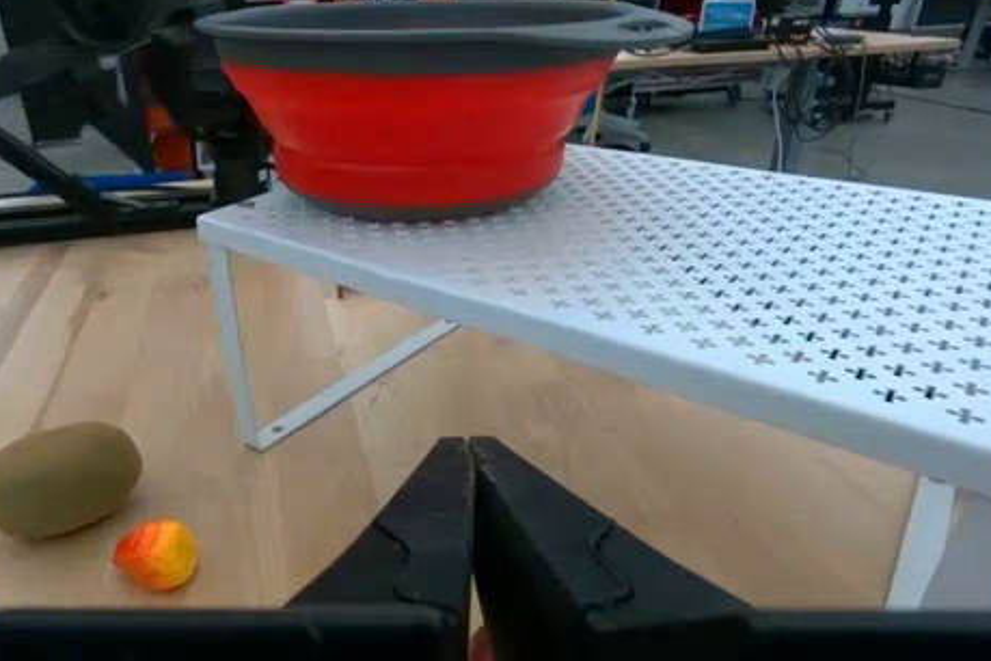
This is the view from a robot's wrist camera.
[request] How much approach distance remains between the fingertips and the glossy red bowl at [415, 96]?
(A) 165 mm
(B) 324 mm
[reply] A
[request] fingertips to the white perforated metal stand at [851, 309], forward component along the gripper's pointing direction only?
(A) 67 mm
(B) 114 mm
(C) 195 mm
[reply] B
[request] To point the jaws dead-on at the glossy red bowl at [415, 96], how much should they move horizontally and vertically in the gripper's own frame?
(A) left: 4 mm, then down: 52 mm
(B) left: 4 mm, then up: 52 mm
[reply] B
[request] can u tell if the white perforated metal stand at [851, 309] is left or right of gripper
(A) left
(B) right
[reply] B
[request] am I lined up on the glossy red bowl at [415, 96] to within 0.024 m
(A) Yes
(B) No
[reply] B
